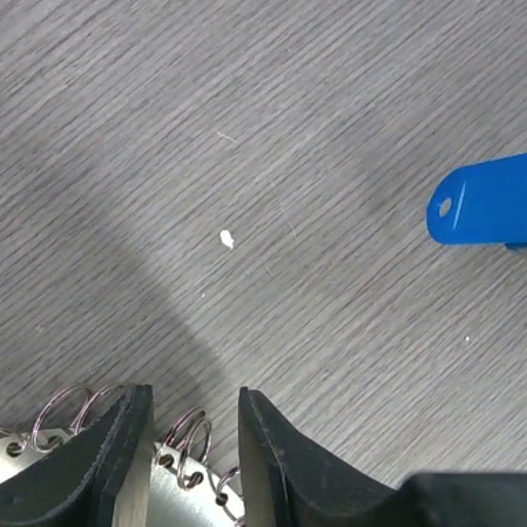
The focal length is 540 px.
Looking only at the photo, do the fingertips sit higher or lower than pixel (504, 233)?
Lower

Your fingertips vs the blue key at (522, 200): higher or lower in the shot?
Lower

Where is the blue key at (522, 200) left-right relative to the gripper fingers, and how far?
Right by 7.7 centimeters

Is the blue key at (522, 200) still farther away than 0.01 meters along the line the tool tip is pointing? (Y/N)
Y

